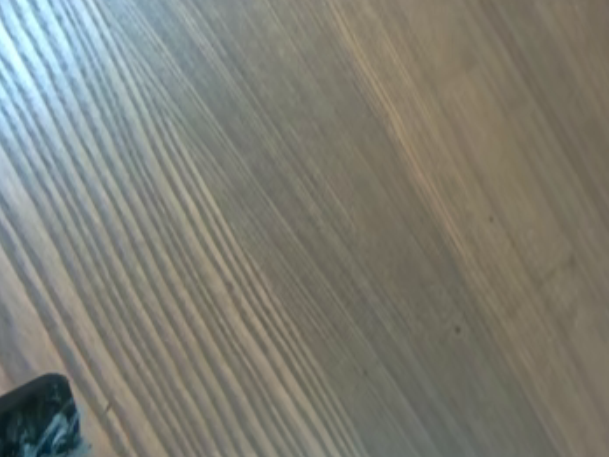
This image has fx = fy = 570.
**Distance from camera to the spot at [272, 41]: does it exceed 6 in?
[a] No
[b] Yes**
b

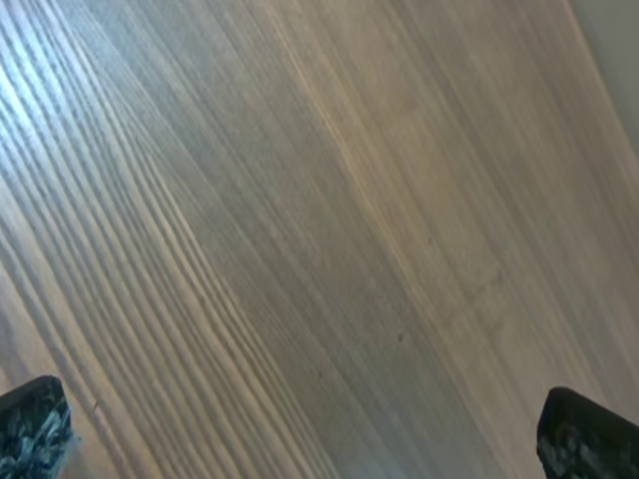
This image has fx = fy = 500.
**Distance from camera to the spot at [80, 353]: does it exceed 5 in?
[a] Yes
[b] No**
a

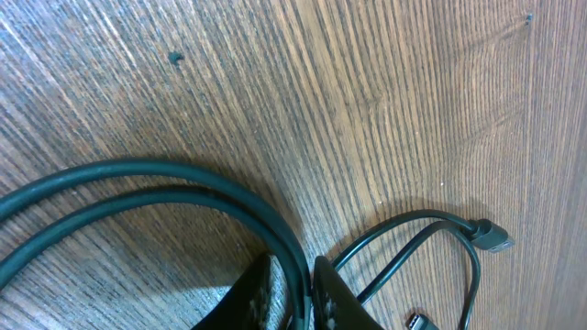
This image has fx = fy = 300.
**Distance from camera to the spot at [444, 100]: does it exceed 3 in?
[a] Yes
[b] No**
a

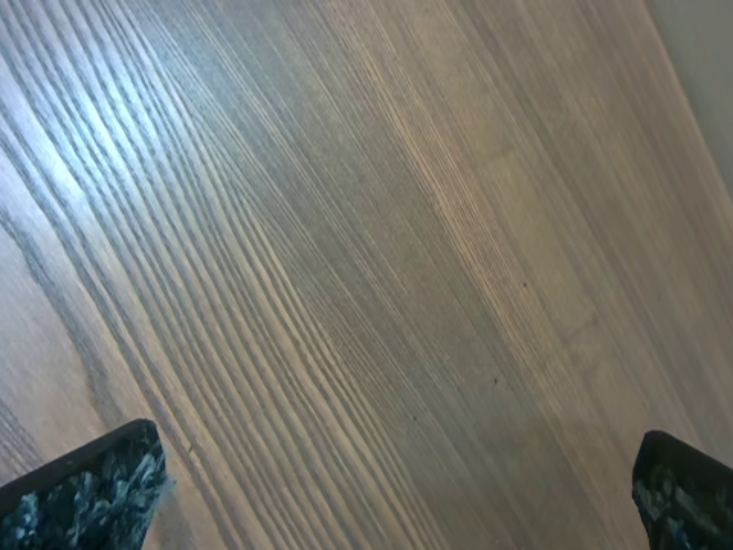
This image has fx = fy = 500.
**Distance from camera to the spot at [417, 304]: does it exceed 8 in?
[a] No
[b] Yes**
b

